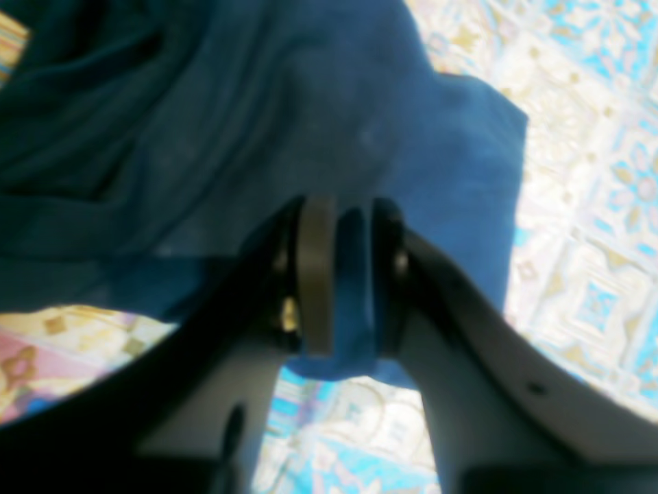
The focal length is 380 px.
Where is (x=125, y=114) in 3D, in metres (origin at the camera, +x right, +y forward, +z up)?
(-0.080, 0.152, 0.052)

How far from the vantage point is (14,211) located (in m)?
0.147

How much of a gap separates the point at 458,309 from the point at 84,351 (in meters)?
0.172

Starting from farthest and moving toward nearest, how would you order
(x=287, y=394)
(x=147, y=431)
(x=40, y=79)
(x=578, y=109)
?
(x=578, y=109) → (x=287, y=394) → (x=40, y=79) → (x=147, y=431)

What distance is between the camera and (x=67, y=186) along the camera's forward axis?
15.0 centimetres

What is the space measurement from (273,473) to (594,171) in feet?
0.860

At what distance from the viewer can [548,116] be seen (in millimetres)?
226

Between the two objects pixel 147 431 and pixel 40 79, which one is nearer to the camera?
pixel 147 431

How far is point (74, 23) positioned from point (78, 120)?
4.3cm

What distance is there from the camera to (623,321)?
241 mm

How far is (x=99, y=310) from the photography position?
0.168 meters

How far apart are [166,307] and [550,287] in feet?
0.713

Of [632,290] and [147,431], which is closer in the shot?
[147,431]

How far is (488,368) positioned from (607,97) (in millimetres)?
265

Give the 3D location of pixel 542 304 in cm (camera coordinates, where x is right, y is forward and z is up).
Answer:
(13.3, 22.7, -3.6)

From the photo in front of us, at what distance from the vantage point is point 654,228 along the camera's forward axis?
0.808ft

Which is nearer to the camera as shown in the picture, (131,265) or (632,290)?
(131,265)

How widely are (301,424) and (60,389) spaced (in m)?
0.111

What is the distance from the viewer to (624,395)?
9.51 inches

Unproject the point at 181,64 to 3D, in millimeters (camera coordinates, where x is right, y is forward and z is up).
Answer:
(-59, 154, 74)

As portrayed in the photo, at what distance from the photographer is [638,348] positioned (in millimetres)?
244

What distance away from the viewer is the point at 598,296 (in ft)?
0.775

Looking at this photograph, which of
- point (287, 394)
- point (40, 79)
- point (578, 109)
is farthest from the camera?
point (578, 109)
